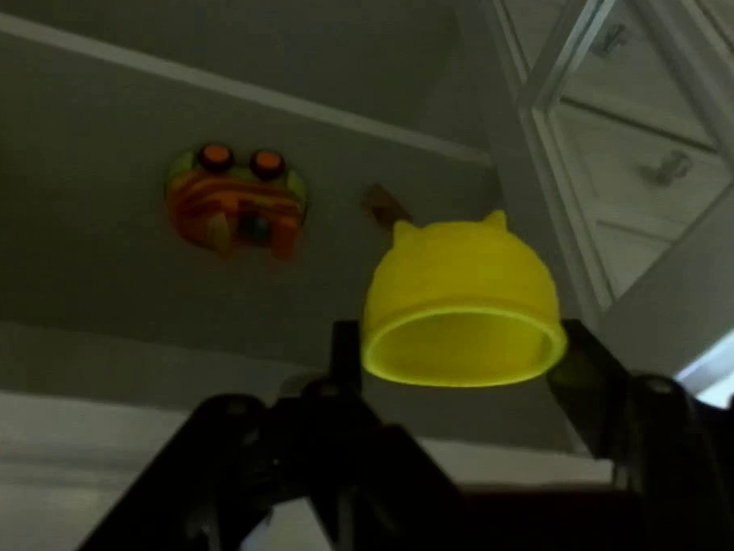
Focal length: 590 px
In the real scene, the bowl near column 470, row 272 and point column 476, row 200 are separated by 44.0 centimetres, point to point.
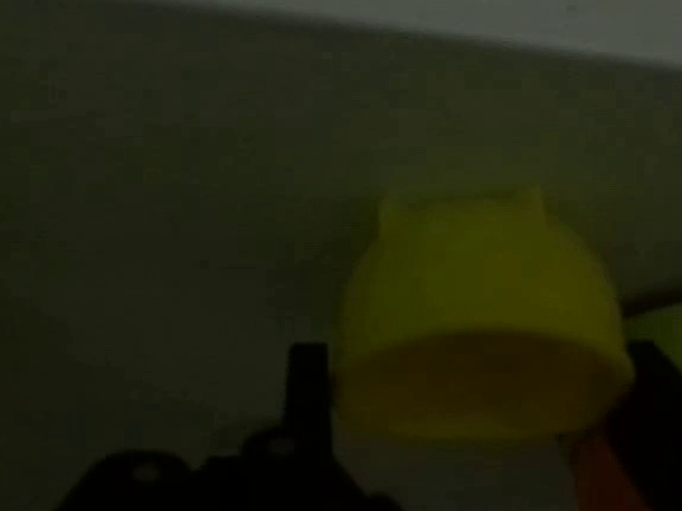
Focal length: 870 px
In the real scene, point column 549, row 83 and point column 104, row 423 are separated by 18.5 centimetres, point to point.
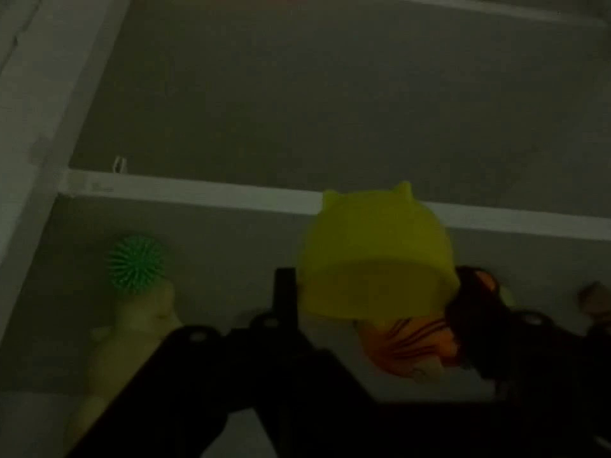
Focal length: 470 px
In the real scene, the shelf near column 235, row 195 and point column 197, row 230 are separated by 3.6 centimetres, point to point.
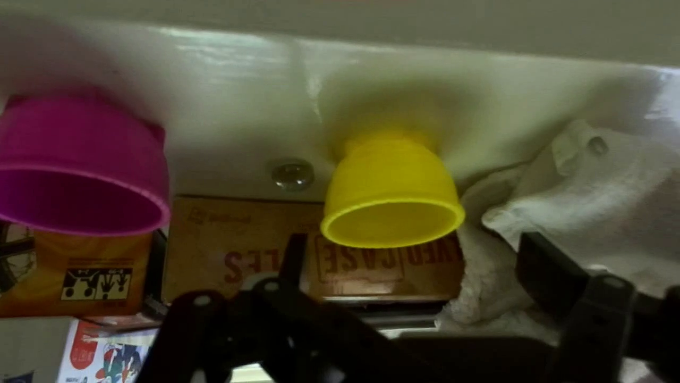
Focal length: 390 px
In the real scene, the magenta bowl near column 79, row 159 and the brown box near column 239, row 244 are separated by 8.8 centimetres, point to point.
